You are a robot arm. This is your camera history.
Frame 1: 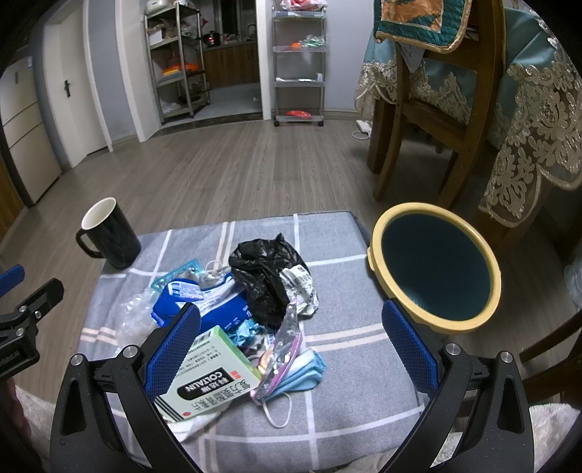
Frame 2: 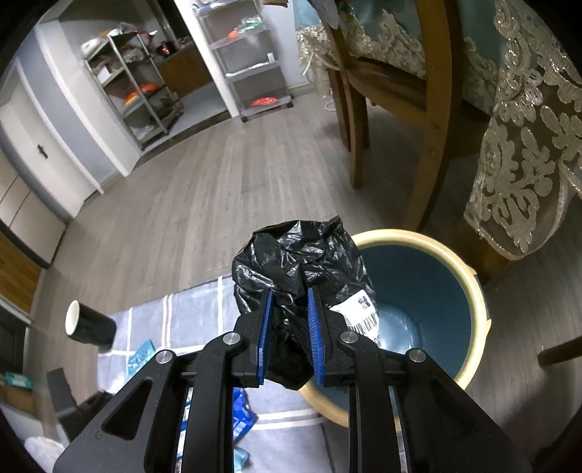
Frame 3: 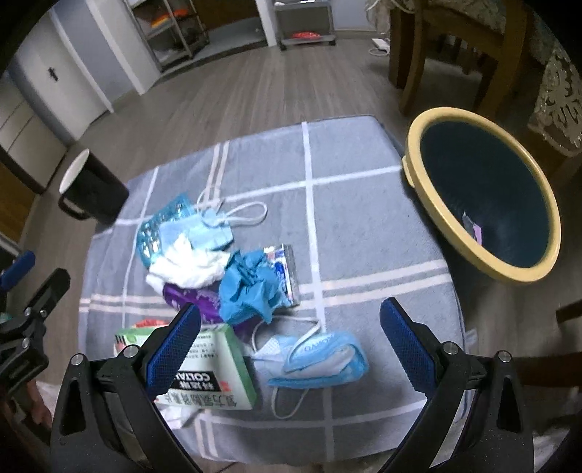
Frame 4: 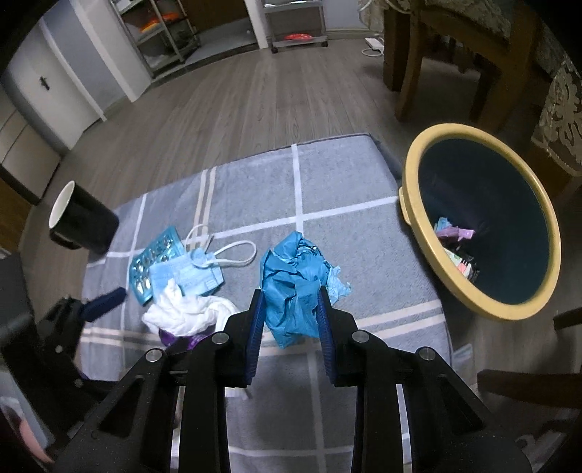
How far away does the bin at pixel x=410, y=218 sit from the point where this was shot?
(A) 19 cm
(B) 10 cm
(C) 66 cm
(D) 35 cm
A
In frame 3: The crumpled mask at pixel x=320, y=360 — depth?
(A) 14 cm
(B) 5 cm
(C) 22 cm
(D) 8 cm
A
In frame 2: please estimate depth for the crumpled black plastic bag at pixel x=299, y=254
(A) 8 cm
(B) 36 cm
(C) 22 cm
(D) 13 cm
D
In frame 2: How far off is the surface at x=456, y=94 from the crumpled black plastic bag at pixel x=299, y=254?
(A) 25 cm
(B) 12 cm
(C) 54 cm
A
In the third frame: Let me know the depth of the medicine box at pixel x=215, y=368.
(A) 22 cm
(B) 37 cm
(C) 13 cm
C
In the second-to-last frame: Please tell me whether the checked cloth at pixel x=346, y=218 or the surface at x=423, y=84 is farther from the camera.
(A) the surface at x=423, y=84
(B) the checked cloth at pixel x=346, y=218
A
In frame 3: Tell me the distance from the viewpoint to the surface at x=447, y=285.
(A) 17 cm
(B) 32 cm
A
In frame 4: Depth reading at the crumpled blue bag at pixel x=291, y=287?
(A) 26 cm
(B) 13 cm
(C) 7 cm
B
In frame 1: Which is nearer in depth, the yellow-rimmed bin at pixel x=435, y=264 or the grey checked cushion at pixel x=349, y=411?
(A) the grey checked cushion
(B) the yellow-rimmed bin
A
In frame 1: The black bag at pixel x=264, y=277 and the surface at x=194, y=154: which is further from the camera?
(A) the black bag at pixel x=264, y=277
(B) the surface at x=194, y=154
B
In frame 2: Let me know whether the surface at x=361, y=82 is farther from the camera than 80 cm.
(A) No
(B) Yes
A
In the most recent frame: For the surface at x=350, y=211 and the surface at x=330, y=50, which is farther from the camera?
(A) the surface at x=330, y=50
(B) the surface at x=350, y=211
A
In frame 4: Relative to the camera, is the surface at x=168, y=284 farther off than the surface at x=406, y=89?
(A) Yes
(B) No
B
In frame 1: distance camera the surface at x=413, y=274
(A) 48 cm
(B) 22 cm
A
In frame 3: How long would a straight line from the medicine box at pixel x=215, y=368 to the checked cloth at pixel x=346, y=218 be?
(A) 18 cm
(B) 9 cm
A
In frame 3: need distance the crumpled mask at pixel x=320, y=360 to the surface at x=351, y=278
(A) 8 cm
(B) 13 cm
A
